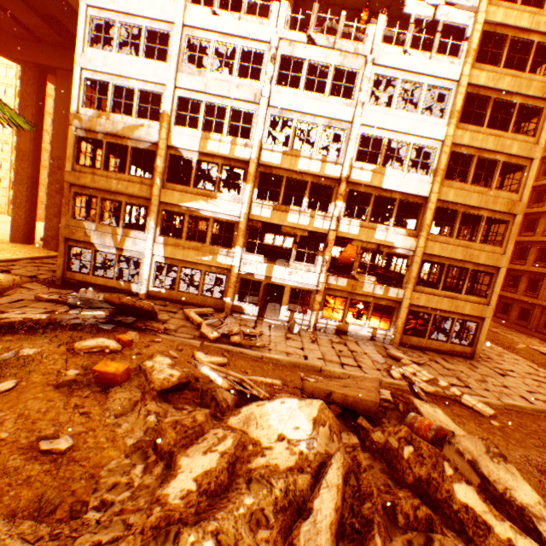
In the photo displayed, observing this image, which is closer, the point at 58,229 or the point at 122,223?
the point at 122,223

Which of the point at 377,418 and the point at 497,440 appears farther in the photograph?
the point at 497,440

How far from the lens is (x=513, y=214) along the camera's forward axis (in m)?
15.3

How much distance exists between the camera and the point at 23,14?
1850 centimetres

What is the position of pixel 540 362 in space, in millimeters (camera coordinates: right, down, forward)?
(17895, 5965, 18266)

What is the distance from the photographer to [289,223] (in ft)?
50.2

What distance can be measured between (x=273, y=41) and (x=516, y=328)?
3390 cm

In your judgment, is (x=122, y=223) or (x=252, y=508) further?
(x=122, y=223)

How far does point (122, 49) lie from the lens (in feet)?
56.6

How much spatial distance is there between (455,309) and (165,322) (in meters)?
16.0

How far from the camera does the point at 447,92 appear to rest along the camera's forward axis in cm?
1580

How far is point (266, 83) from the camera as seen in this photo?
1421 centimetres

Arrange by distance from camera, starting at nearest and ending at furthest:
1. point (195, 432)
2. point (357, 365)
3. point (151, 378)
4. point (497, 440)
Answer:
point (195, 432)
point (151, 378)
point (497, 440)
point (357, 365)

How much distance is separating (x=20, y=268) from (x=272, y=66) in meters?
19.2

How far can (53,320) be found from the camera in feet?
31.3

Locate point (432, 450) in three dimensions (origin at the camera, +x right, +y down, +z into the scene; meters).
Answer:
(2.49, 2.79, 4.28)

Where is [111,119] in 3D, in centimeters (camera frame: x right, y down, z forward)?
(-875, -834, 1478)

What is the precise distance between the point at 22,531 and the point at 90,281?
50.0 feet

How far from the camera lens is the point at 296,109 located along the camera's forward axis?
47.6 feet

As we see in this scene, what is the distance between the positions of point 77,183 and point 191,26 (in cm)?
1027

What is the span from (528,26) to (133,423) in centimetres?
2370

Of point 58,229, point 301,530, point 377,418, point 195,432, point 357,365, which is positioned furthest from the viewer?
point 58,229

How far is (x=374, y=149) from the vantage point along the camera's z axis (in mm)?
18453
